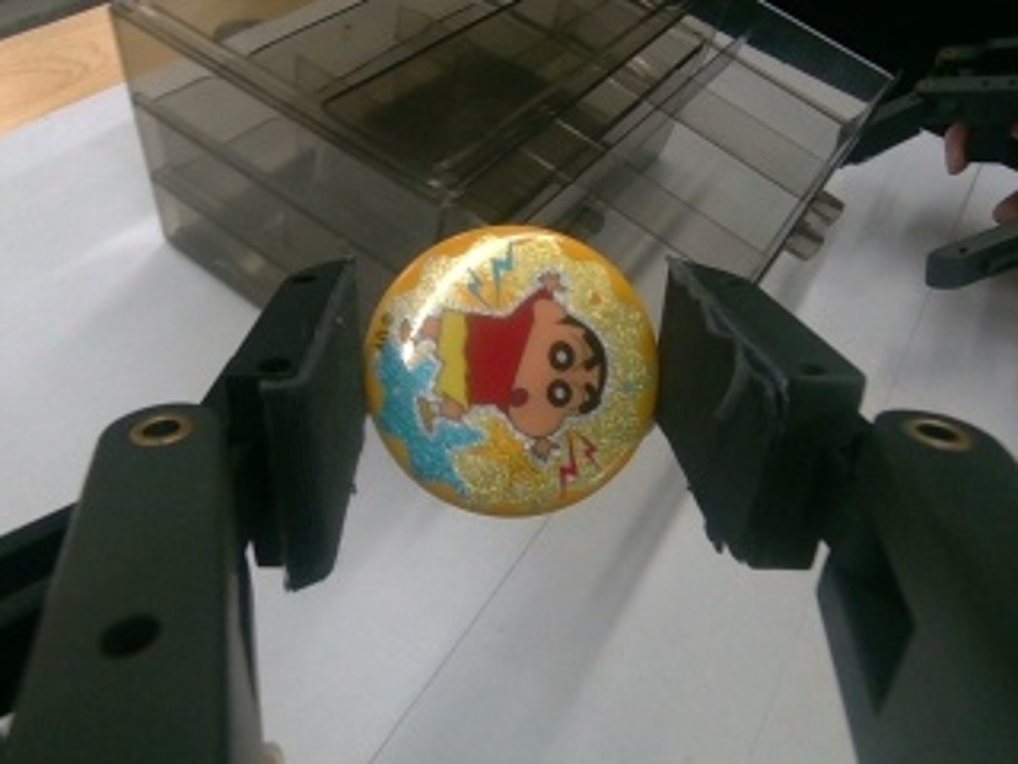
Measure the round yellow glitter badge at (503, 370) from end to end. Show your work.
True size ≈ 3.9 cm
Opposite edges: (367, 370), (656, 370)
Apparent size = 656 - 367 = 289 px
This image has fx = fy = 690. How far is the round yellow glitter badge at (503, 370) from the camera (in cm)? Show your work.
Depth = focal length * true size / apparent size = 690 * 3.9 / 289 = 9.3 cm
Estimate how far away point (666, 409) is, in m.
0.097
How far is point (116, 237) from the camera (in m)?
0.291
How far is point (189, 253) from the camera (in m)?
0.284
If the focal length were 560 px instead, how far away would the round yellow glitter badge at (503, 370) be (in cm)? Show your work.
Depth = focal length * true size / apparent size = 560 * 3.9 / 289 = 7.6 cm
